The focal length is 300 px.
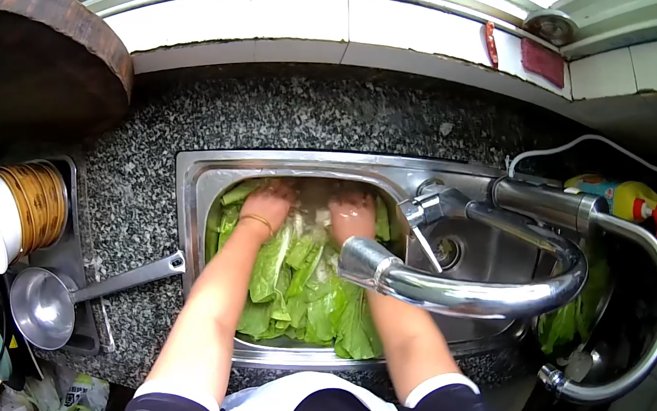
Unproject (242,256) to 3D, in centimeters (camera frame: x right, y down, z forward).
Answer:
(-12.6, 7.4, 42.4)

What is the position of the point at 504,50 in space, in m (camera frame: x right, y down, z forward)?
(0.217, -0.190, 0.285)

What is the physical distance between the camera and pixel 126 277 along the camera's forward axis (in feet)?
1.243

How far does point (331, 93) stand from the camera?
1.368ft

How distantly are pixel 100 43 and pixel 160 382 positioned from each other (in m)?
0.327

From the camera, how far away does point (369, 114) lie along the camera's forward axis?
429mm

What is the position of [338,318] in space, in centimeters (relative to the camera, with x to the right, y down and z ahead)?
(2.1, 20.2, 51.8)

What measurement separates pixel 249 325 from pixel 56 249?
43.5cm

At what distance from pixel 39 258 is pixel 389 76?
0.739 m

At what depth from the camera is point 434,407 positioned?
0.823 feet

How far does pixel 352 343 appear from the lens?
0.484 metres

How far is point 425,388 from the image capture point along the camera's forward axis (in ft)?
0.909

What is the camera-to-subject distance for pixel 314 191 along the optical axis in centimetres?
56.5

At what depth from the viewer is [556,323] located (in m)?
0.428

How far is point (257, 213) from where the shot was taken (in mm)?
507

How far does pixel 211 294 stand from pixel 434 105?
0.416 metres
